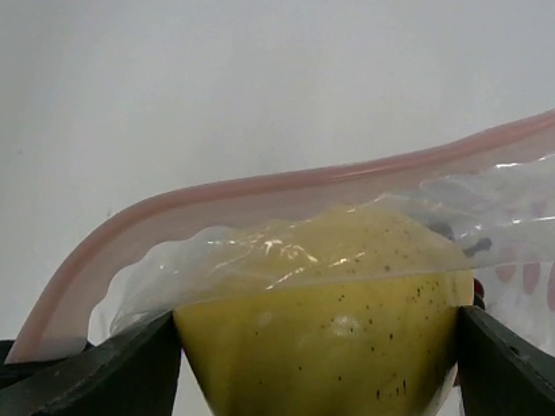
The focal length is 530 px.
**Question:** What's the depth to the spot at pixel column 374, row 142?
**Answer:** Approx. 39.5 cm.

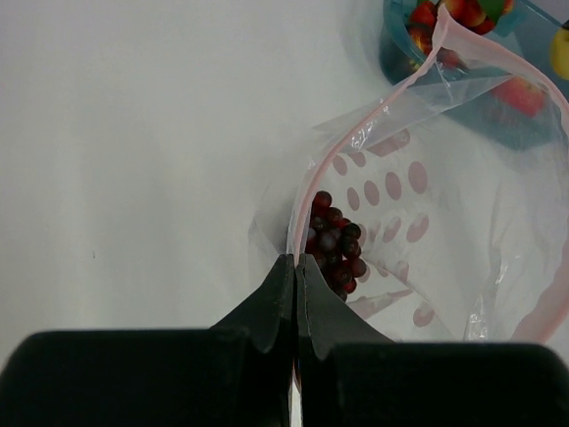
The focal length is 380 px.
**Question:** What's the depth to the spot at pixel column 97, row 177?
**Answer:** Approx. 38.3 cm.

